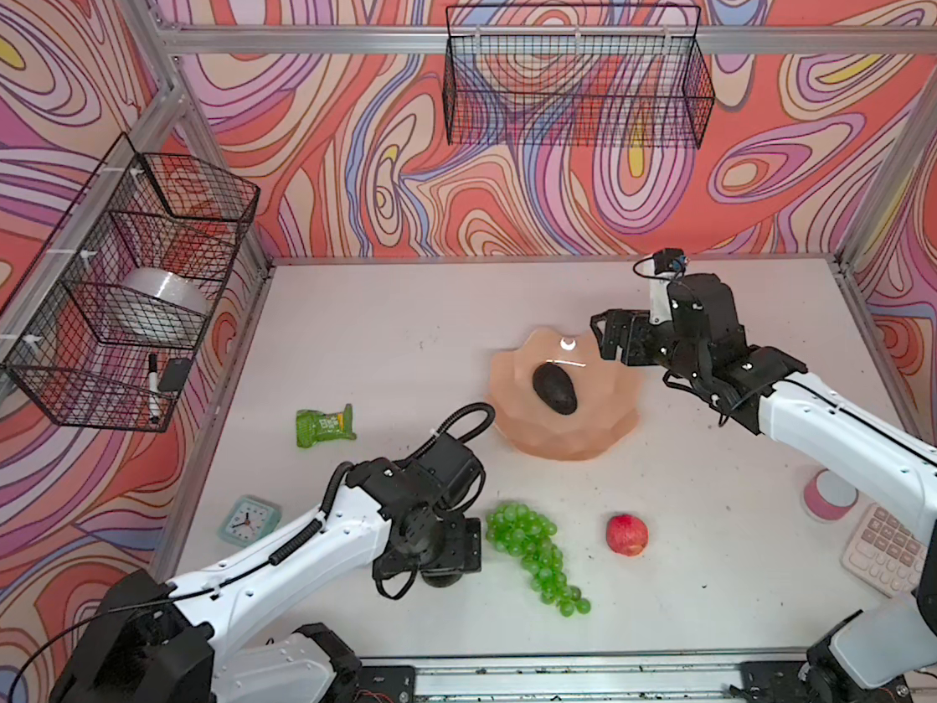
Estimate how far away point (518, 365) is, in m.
1.036
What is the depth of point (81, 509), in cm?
77.3
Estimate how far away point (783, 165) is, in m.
1.134
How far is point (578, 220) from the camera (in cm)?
122.0
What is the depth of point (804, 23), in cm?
93.8
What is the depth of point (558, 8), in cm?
92.0
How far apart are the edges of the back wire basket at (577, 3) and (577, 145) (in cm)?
23.3
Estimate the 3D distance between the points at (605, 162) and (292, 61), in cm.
54.7
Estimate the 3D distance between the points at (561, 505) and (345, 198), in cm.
69.3
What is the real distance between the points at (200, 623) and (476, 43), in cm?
79.3
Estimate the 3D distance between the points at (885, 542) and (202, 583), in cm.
85.7
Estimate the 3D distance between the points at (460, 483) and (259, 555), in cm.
24.3
